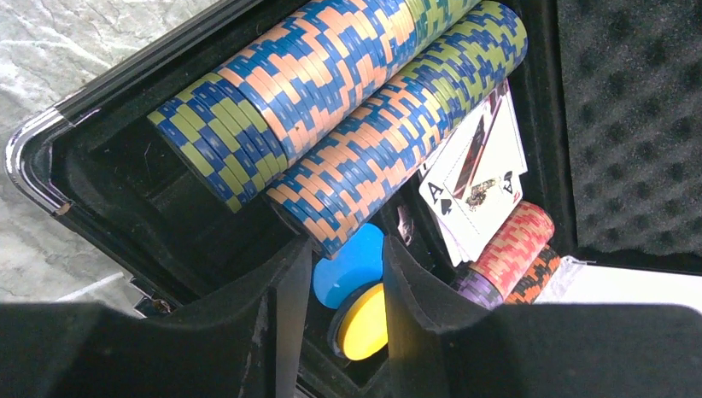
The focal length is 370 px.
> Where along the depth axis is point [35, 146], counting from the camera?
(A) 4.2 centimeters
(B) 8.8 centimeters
B
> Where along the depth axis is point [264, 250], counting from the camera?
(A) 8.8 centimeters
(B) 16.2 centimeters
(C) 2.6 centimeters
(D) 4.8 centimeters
B
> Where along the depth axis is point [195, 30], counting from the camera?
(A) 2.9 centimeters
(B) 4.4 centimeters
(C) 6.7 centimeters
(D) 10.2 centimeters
D
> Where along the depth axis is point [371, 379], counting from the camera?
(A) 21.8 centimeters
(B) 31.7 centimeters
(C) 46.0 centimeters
A
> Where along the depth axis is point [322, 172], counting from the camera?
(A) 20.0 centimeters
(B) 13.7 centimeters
B
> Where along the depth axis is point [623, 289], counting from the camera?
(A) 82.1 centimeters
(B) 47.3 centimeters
B
